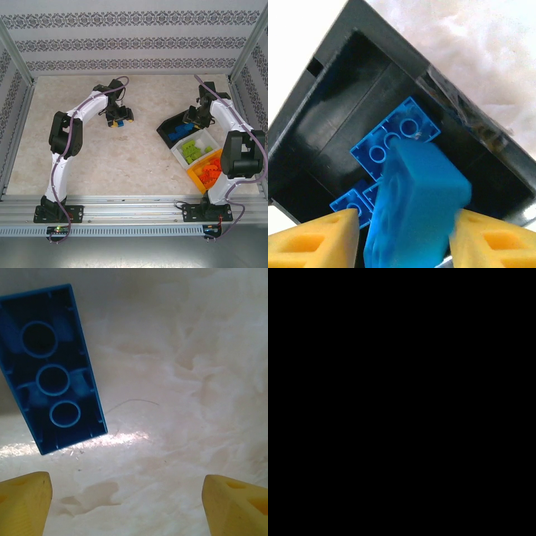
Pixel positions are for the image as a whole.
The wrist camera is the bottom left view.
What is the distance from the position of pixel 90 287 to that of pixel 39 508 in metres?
0.094

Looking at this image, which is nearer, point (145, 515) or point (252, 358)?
point (252, 358)

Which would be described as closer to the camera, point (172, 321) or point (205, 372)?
point (172, 321)

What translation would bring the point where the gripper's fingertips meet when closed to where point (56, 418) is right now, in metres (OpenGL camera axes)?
(-0.031, 0.028, -0.001)

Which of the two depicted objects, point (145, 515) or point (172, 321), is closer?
point (172, 321)

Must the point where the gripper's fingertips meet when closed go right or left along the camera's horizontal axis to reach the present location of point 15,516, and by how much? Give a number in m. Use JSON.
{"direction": "left", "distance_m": 0.033}

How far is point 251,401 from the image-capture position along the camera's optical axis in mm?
168

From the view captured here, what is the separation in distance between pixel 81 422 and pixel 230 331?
102 mm

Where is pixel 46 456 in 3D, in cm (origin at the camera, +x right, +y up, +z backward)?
(-5.0, -3.1, -12.3)

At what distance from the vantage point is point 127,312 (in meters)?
0.106

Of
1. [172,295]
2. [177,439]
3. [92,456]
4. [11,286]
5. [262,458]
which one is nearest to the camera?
[11,286]

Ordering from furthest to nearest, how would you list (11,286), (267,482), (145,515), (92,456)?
(267,482), (145,515), (92,456), (11,286)

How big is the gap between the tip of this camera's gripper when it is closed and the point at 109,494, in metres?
0.070

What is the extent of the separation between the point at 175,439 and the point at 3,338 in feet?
0.390

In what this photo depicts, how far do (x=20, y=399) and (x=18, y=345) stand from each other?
0.071 feet

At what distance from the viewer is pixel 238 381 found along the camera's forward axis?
0.154m

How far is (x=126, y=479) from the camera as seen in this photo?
0.508 feet

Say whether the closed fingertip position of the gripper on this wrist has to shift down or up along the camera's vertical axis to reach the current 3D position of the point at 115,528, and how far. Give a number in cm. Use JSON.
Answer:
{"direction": "down", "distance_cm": 6.7}

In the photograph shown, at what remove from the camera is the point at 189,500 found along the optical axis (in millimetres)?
194

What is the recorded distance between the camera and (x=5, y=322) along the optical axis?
3.18 inches

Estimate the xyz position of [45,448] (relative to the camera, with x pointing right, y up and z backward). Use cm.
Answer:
(-4.0, -2.1, -9.6)

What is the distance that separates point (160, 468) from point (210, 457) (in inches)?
1.77

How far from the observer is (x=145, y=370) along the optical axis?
0.123 m

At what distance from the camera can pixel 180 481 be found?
0.178 m

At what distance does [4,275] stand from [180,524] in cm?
22.7

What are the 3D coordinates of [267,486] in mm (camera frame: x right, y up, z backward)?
(142, -90, -237)

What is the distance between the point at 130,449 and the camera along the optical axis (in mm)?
144
